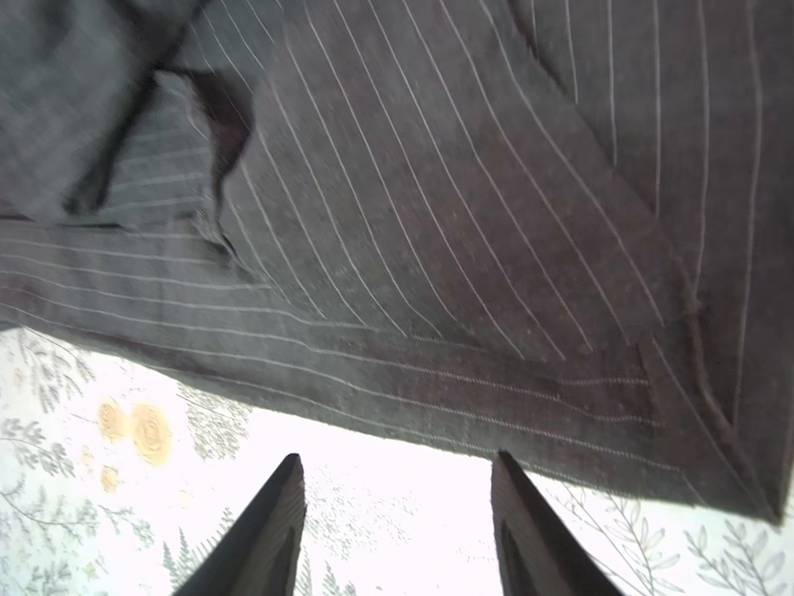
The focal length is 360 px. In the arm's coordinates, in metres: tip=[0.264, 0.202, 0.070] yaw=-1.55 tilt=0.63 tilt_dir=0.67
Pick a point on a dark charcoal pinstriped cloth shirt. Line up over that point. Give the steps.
Dark charcoal pinstriped cloth shirt: at (455, 204)
Spot straight below the gripper: (447, 409)
Error right in the picture ≈ 0.008 m
Error up in the picture ≈ 0.073 m
Picture right, in the arm's axes = (cos(yaw), sin(yaw)) = (cos(-1.55), sin(-1.55)) = (0.021, -1.000)
Picture up, in the arm's axes = (-sin(yaw), cos(yaw)) = (1.000, 0.021)
Move = error right × picture right + error up × picture up = 0.008 × (0.021, -1.000) + 0.073 × (1.000, 0.021) = (0.073, -0.006) m
Goal = tip + move = (0.264, 0.202) + (0.073, -0.006) = (0.337, 0.196) m
Length of the move = √(0.073² + (-0.006)²) = 0.073 m
Lined up before moving (within 0.02 m)? 0.073 ≥ 0.02, so no
